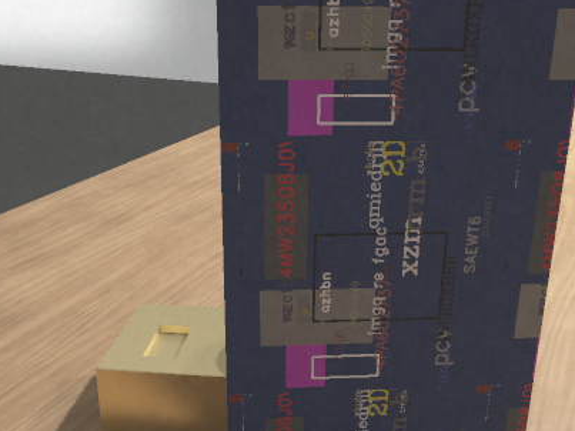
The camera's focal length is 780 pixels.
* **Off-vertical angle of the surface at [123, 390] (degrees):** 0
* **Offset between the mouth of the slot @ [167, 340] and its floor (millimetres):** 5
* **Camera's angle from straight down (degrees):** 72
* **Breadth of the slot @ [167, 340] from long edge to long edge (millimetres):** 19
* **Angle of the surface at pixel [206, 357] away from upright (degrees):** 90
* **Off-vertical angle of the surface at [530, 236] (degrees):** 0
